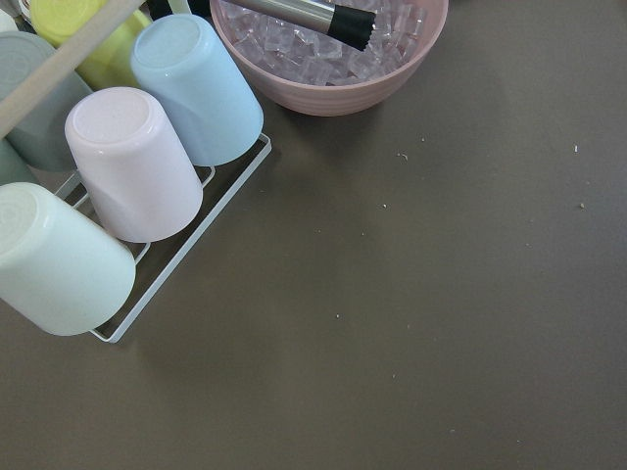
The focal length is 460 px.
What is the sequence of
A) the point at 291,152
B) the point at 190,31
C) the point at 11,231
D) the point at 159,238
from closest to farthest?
the point at 11,231 < the point at 190,31 < the point at 159,238 < the point at 291,152

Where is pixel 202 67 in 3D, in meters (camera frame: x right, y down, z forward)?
(-0.069, -0.106, 0.283)

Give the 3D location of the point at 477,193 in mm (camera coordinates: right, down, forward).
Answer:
(152, -41, 425)

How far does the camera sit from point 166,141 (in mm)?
280

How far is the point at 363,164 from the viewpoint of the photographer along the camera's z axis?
43.6 centimetres

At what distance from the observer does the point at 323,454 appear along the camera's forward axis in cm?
35.4

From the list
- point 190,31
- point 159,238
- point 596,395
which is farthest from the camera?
point 596,395

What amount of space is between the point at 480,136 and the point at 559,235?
11.8 centimetres

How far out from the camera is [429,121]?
45.1 cm

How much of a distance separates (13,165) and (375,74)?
0.970ft

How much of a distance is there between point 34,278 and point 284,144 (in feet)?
0.842

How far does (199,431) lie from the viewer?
1.182 feet

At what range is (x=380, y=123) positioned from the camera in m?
0.450

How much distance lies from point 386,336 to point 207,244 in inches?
6.99

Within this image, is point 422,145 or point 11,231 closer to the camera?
point 11,231

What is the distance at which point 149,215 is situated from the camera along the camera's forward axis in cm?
29.9

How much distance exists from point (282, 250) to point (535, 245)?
0.742 ft

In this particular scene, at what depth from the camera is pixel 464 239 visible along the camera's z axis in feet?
1.345

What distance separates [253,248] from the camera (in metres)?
0.410

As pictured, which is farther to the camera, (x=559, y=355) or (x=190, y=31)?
(x=559, y=355)

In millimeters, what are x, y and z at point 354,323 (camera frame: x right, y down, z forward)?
(34, 73, 387)

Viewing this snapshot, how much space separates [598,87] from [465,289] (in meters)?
0.261
